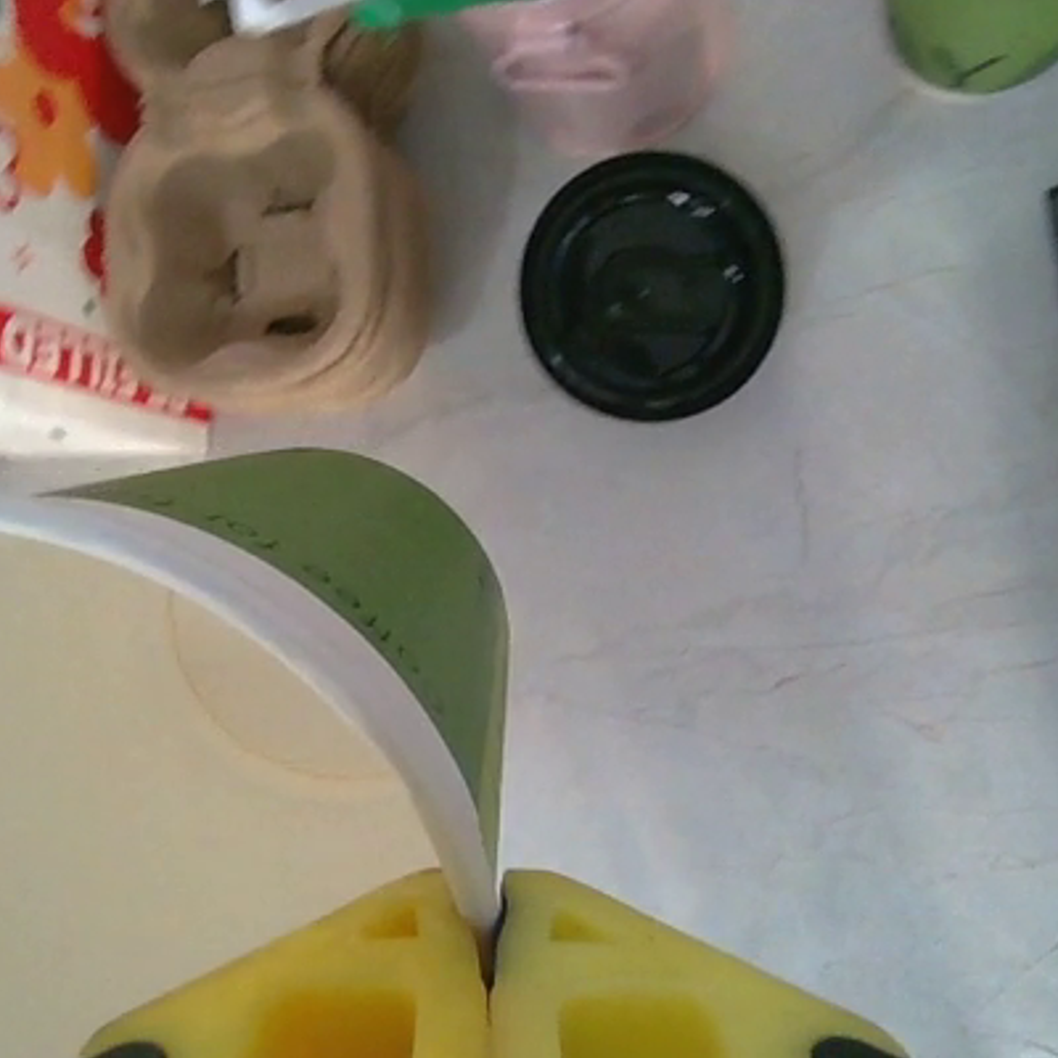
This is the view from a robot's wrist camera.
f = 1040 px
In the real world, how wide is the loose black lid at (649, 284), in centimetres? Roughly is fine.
That'd be about 9 centimetres.
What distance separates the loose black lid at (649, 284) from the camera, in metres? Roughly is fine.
The depth is 0.37 metres.
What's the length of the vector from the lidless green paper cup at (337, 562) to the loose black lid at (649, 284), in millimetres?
~304 millimetres
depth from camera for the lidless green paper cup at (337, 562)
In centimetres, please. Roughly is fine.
9 centimetres.
